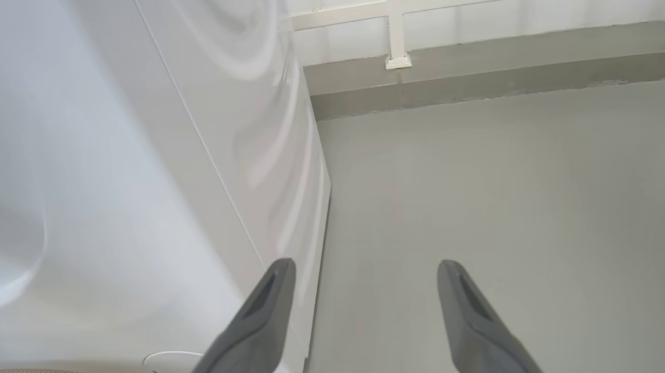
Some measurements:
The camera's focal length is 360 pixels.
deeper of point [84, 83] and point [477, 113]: point [477, 113]
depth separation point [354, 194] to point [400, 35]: 30.7 centimeters
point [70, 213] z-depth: 25.7 centimeters
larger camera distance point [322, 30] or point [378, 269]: point [322, 30]
